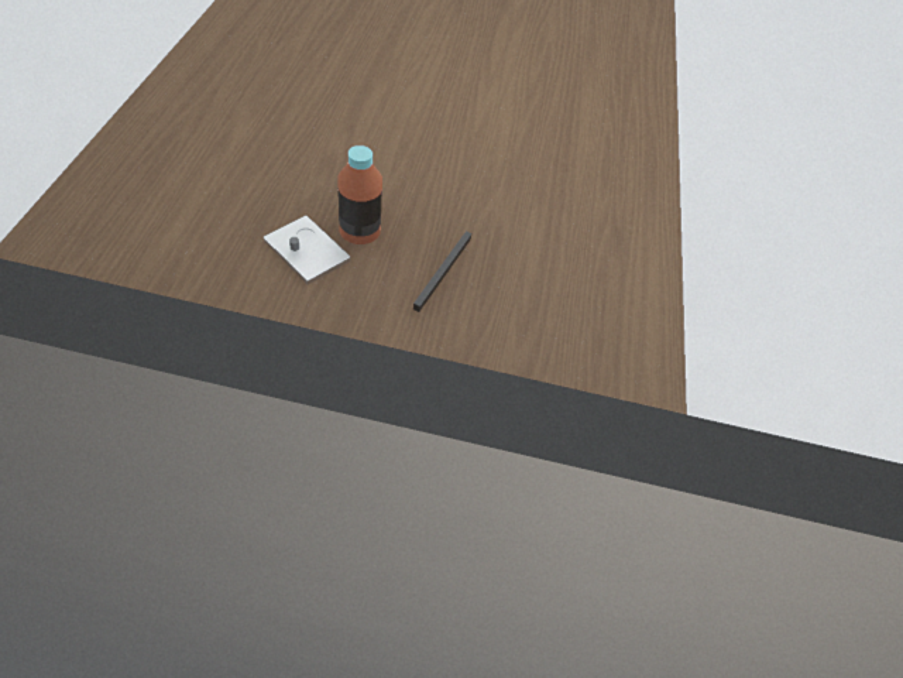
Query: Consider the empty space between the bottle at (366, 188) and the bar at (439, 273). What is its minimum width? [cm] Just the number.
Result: 10.4
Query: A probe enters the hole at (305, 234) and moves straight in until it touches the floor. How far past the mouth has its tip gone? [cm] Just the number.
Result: 0.3
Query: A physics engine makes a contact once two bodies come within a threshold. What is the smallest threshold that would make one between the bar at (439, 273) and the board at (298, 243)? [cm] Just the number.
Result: 11.2
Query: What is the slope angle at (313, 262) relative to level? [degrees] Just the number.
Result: 0
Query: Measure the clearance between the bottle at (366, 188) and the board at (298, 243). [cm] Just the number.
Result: 1.9
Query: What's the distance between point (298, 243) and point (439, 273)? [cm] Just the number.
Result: 19.0
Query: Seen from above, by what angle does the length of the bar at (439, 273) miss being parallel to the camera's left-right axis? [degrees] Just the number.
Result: 64
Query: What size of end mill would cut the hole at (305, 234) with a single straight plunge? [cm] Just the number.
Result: 2.6
